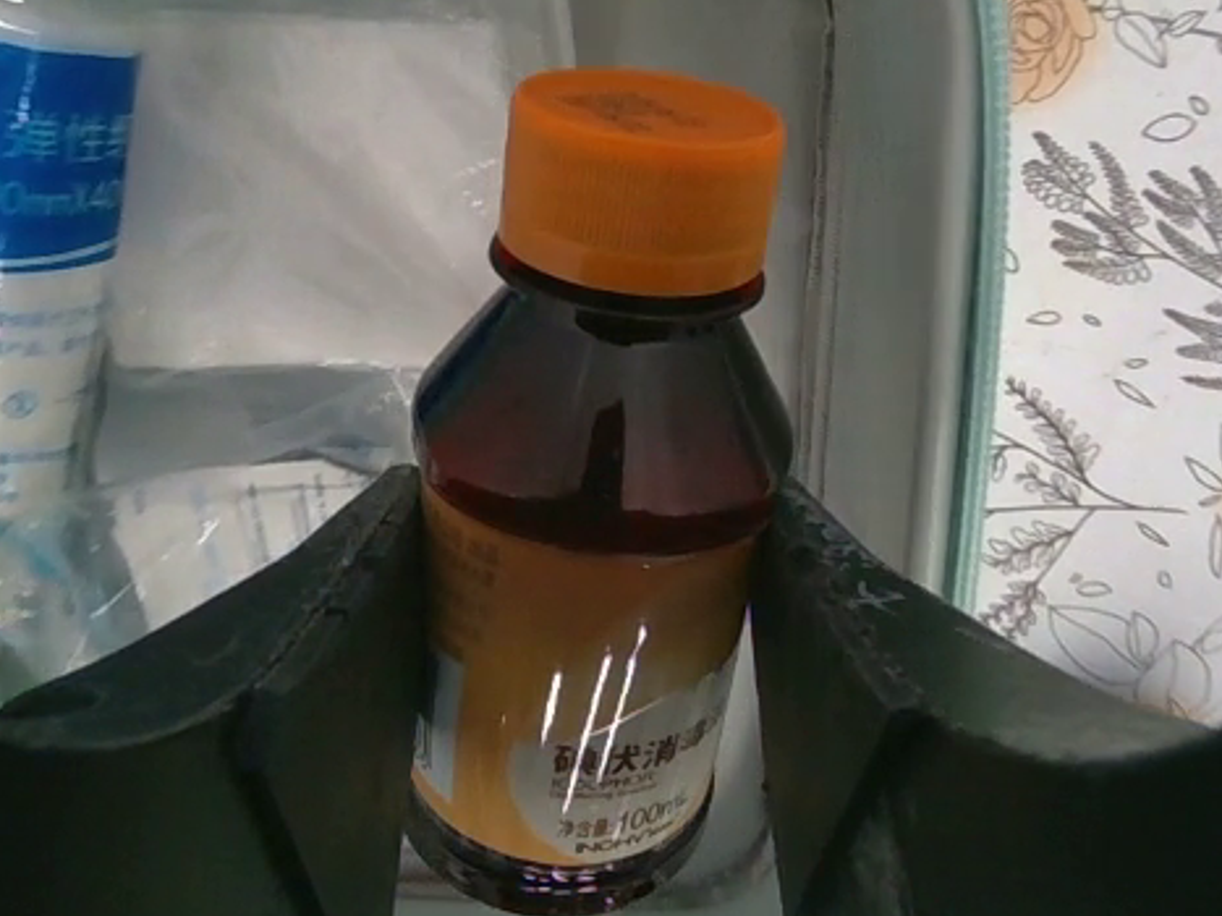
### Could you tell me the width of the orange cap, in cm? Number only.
2.7

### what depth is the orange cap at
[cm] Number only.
10.4

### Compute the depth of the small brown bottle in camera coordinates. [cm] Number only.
11.1

